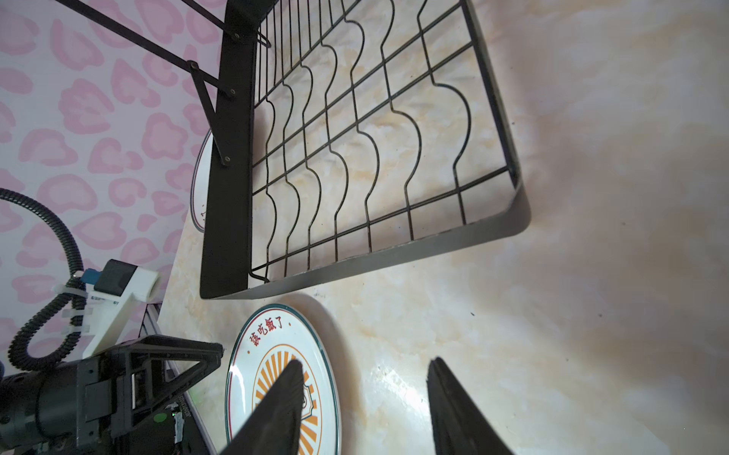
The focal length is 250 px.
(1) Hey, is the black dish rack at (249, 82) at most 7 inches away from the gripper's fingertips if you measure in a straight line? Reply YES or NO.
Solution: NO
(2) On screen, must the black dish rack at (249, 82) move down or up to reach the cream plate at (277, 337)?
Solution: down
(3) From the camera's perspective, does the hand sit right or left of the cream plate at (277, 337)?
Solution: right
